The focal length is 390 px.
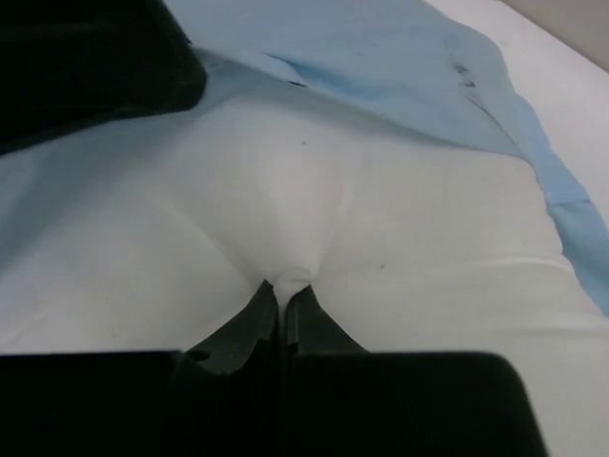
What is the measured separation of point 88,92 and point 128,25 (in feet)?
0.056

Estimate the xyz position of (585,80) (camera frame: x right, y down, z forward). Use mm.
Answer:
(272, -144, 373)

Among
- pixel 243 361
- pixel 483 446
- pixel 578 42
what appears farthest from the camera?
pixel 578 42

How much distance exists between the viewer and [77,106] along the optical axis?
0.085m

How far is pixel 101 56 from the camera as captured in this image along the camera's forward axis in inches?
3.20

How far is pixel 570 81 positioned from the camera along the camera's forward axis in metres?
0.374

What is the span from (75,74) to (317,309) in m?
0.079

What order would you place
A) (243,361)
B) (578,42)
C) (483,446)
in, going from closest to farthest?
(483,446) → (243,361) → (578,42)

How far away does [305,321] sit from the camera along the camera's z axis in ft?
0.310

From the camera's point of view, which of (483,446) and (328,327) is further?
(328,327)

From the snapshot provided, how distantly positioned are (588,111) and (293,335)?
0.401 metres

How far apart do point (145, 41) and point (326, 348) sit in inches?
3.03

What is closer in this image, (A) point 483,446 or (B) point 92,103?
(A) point 483,446

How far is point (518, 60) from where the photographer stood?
0.391 meters

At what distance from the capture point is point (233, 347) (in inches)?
3.11

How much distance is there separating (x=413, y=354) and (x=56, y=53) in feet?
0.285

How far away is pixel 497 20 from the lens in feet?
1.372

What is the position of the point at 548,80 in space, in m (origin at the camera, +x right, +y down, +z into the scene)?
(0.240, -0.145, 0.377)

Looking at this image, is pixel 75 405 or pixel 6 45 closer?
pixel 75 405

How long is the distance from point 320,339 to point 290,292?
1.55 inches

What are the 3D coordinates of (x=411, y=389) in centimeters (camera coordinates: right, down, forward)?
(0.9, 1.3, 3.2)

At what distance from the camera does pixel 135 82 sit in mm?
91

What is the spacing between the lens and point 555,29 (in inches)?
15.62
